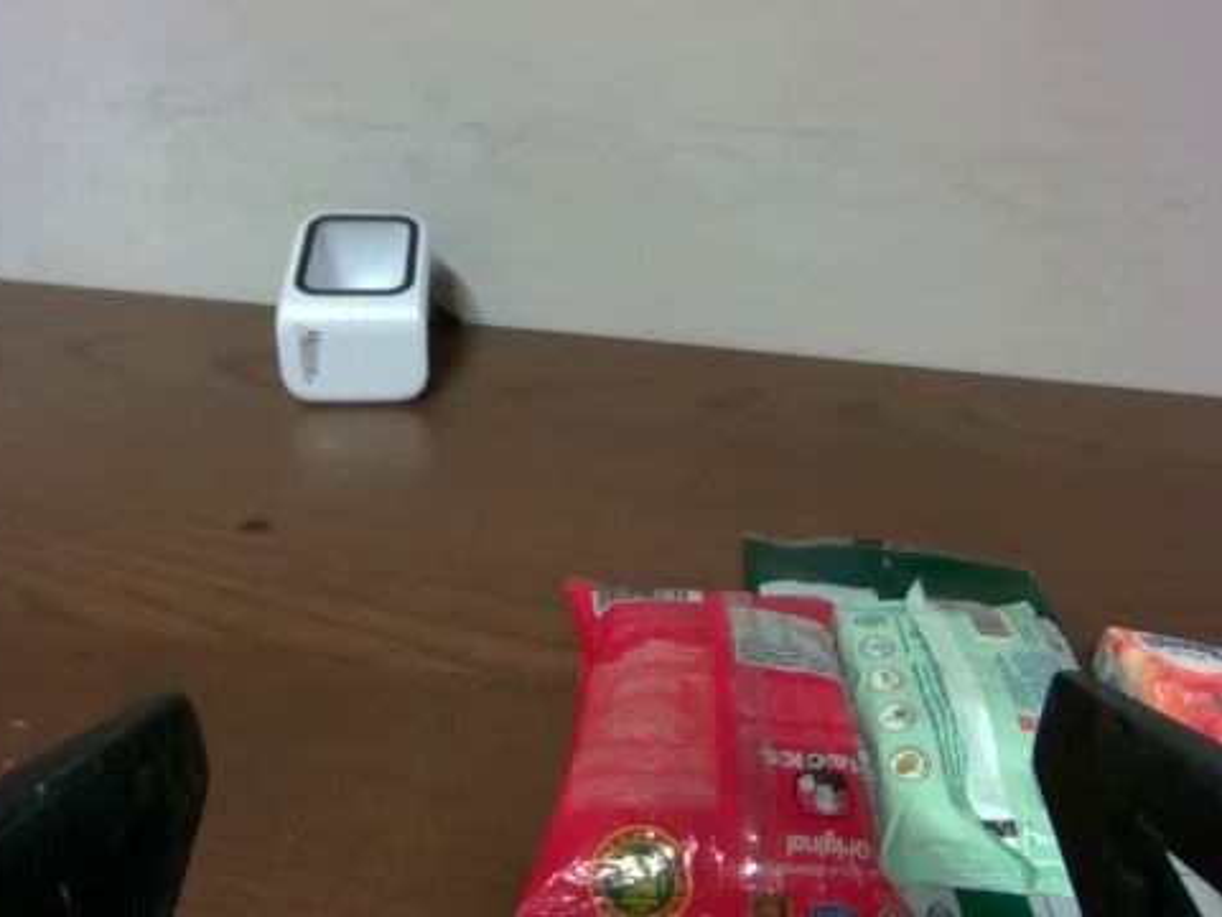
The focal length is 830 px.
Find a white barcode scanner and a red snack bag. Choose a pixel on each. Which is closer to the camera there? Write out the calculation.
White barcode scanner: at (350, 317), depth ≈ 48.1 cm
Red snack bag: at (711, 824), depth ≈ 23.5 cm
Depths: 23.5 < 48.1
Answer: red snack bag
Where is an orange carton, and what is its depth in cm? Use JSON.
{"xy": [1192, 678], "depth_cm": 29.3}
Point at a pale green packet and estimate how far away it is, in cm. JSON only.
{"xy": [955, 663], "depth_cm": 29.4}
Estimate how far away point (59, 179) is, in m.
0.617
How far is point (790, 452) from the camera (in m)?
0.487
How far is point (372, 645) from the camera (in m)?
0.338
